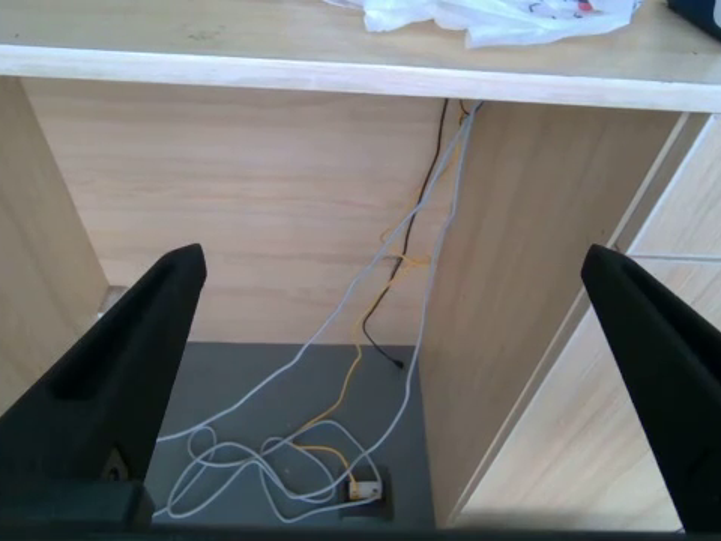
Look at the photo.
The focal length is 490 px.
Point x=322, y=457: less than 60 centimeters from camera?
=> nope
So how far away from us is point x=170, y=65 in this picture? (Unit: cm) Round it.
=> 29
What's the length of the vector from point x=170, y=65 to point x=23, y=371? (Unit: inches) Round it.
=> 30
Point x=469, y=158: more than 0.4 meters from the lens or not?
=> yep
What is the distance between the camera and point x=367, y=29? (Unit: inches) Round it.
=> 13
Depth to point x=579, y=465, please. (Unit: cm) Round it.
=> 72
